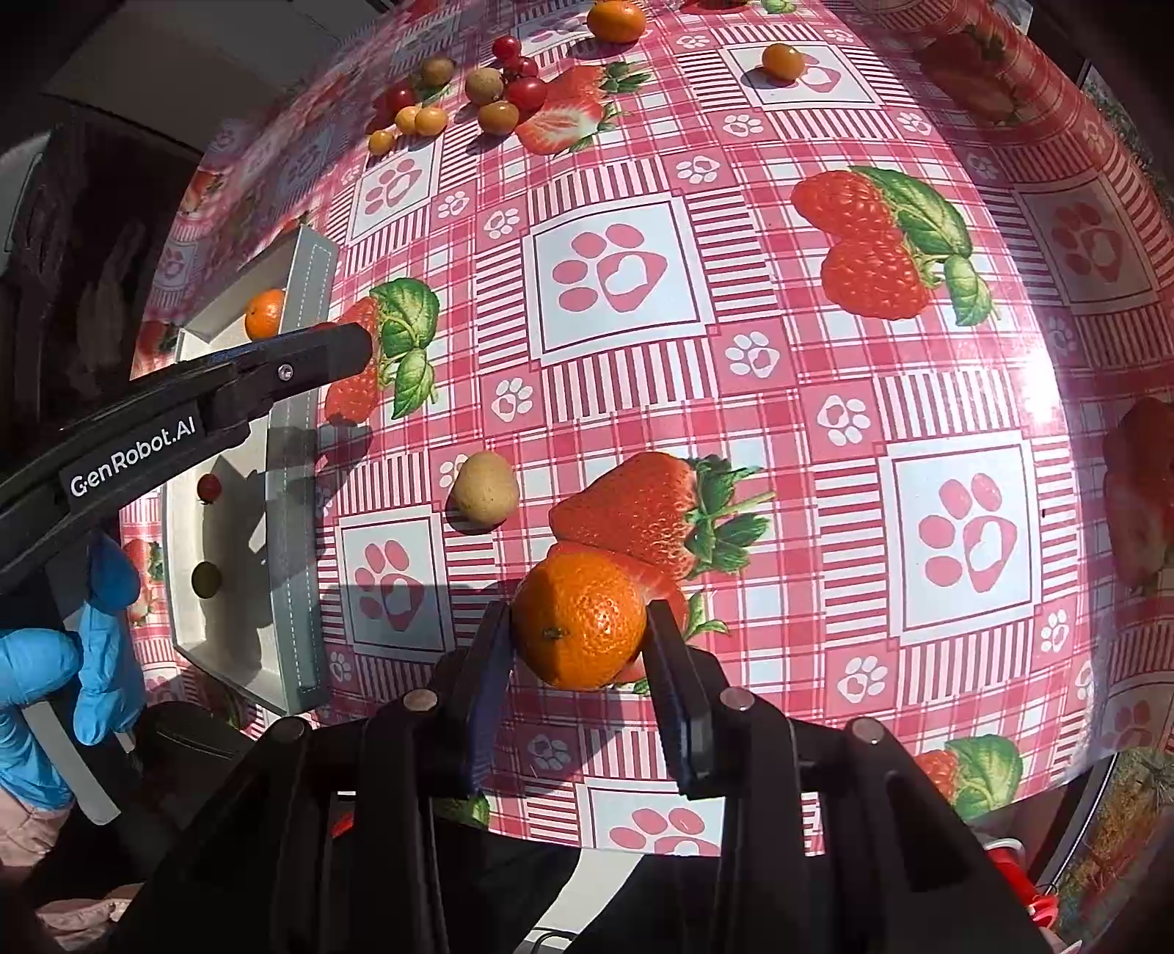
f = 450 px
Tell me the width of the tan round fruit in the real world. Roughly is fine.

26 millimetres

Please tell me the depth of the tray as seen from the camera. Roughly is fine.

215 millimetres

